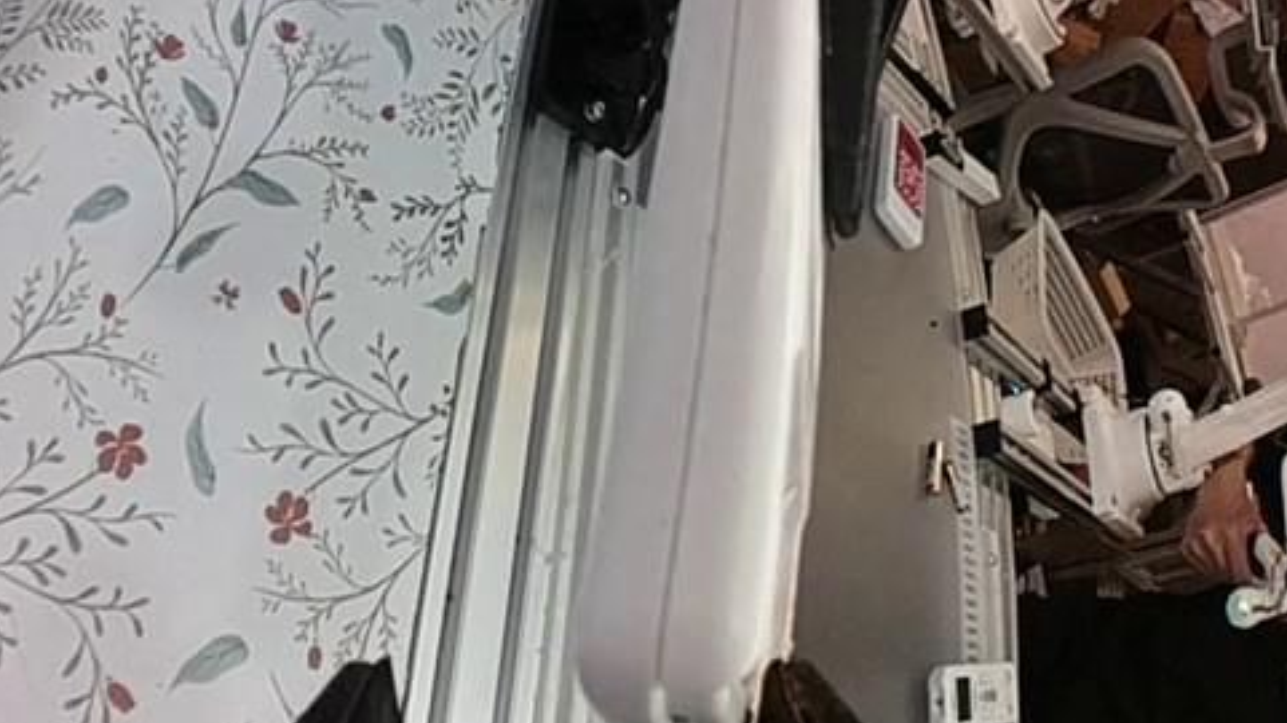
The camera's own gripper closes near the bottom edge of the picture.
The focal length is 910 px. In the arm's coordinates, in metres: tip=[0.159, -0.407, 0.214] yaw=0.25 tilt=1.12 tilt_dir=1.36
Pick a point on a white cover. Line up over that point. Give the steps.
White cover: pixel (686, 587)
Spot straight below the gripper: (96, 660)
Gap right in the image ≈ -0.019 m, after correcting for the viewing angle (in raw pixels, the point is right of the landing spot)
Gap up in the image ≈ 0.010 m
Image right, in the arm's axes = (cos(yaw), sin(yaw)) = (cos(0.25), sin(0.25)) = (0.969, 0.247)
Image up, in the arm's axes = (-sin(yaw), cos(yaw)) = (-0.247, 0.969)
Move = gap right * image right + gap up * image up = -0.019 * (0.969, 0.247) + 0.010 * (-0.247, 0.969) = (-0.021, 0.005) m
Goal = tip + move = (0.159, -0.407) + (-0.021, 0.005) = (0.138, -0.402) m
Length of the move = sqrt((-0.021)^2 + 0.005^2) = 0.022 m
Lined up before moving (within 0.02 m)? 0.022 >= 0.02, so no
